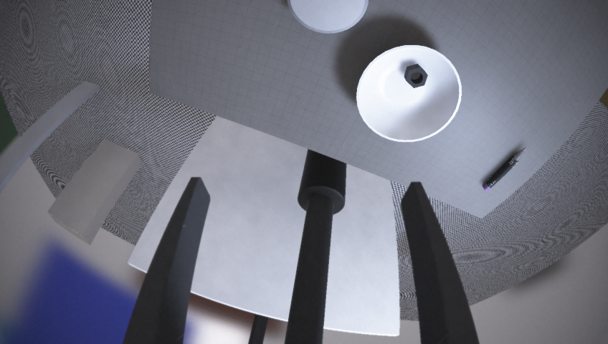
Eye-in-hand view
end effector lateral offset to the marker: Right: 35.0 cm.
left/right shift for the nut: Right: 14.1 cm.
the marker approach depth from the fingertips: 17.0 cm.
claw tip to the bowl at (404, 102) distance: 27.0 cm.
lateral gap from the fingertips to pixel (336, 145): Right: 4.6 cm.
